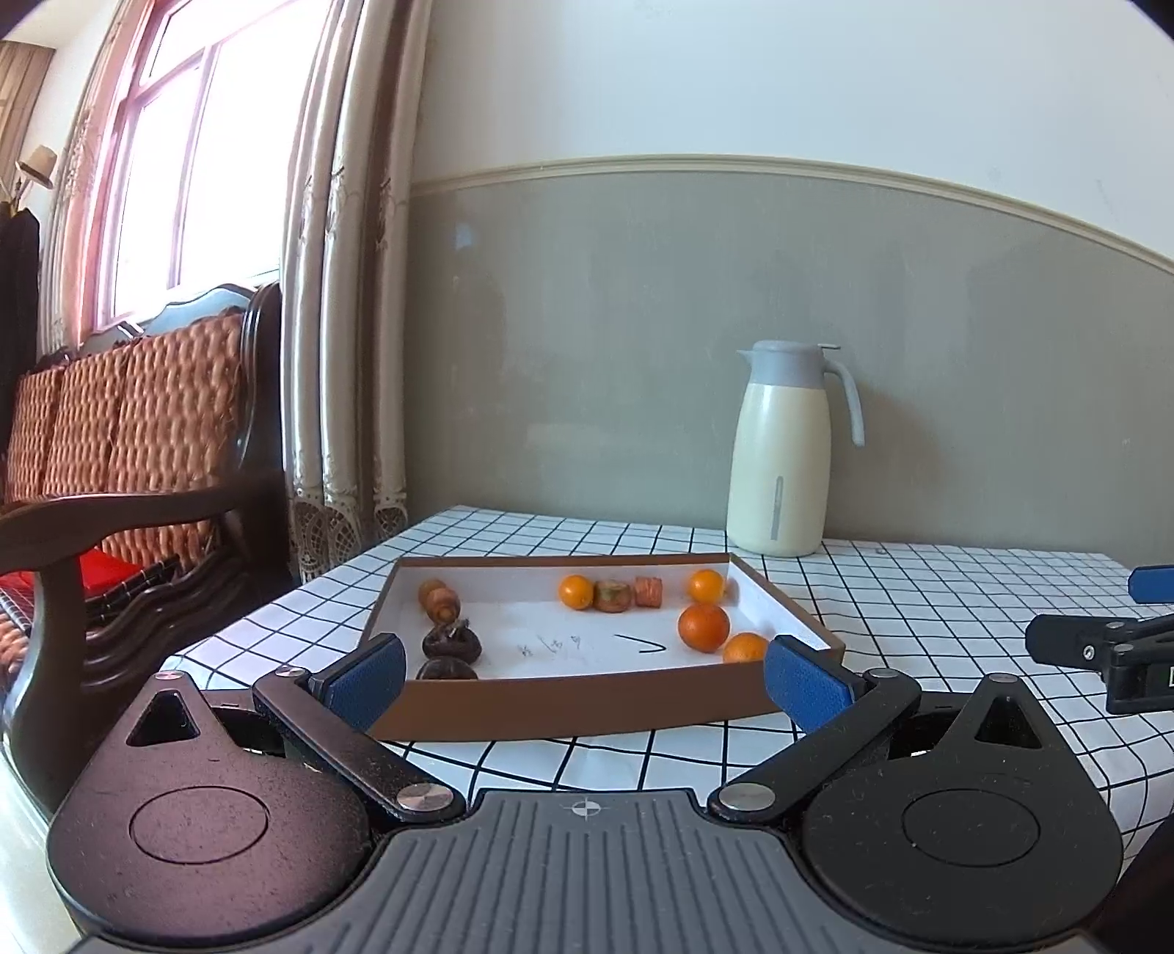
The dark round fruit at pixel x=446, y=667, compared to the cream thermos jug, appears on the left side in the image.
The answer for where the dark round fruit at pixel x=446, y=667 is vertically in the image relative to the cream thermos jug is down.
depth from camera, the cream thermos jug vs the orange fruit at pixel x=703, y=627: farther
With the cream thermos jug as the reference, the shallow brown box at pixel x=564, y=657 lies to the left in the picture.
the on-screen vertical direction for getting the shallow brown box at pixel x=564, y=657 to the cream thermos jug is up
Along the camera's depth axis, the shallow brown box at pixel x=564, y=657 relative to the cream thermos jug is closer.
